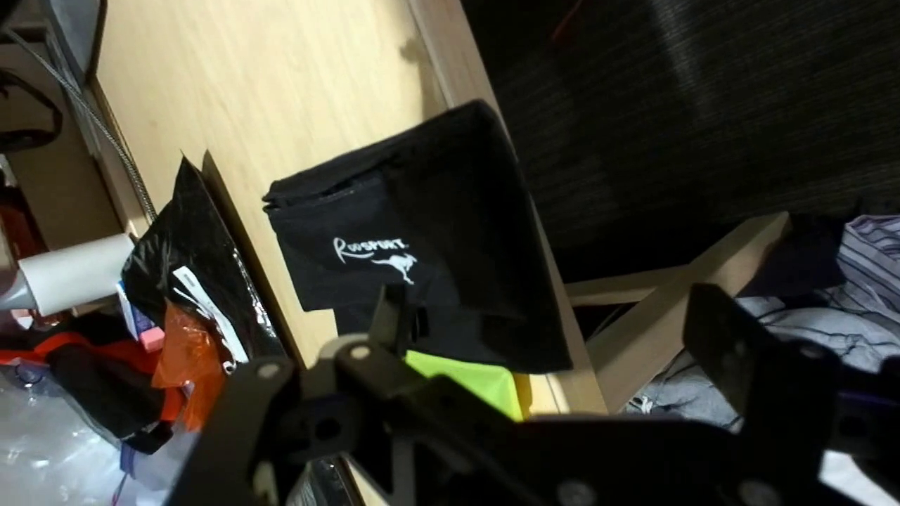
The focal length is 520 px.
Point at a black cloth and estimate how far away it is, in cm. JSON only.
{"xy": [408, 213], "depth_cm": 19.6}
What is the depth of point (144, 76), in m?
0.457
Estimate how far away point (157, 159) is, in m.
0.510
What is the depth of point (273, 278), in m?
0.384
